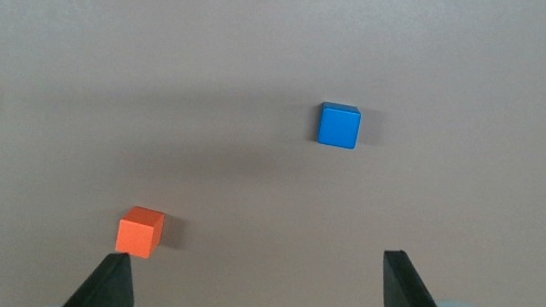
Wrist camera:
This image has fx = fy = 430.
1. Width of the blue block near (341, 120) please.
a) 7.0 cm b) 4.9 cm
b) 4.9 cm
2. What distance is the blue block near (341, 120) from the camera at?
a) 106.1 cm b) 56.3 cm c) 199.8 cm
b) 56.3 cm
